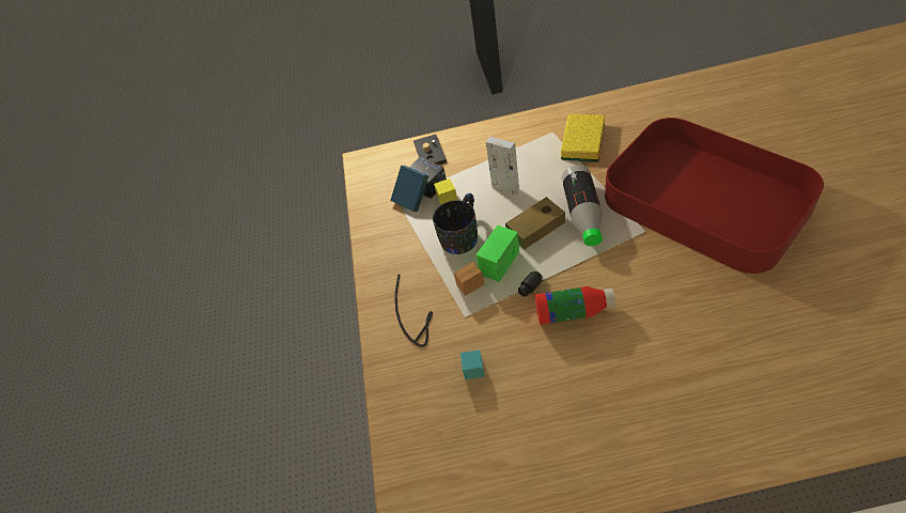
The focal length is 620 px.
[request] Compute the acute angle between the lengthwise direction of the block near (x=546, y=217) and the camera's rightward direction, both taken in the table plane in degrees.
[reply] ~35 deg.
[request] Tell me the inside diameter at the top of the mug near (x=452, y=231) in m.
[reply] ~0.069 metres.
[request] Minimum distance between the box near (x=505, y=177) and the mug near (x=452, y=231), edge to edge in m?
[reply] ~0.062 metres.
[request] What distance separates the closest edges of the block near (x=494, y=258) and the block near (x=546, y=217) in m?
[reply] ~0.009 metres.
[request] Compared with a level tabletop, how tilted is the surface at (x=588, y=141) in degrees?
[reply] ~0 deg.
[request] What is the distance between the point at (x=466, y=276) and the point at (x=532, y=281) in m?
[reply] ~0.106 metres.
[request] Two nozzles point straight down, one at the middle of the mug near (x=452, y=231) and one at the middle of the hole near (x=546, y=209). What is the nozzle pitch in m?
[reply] ~0.160 metres.
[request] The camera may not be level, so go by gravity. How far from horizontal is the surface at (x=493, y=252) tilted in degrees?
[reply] ~0 deg.
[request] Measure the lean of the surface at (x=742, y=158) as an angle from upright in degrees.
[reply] ~1 deg.
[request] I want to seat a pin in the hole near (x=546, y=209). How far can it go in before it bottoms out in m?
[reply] ~0.015 metres.
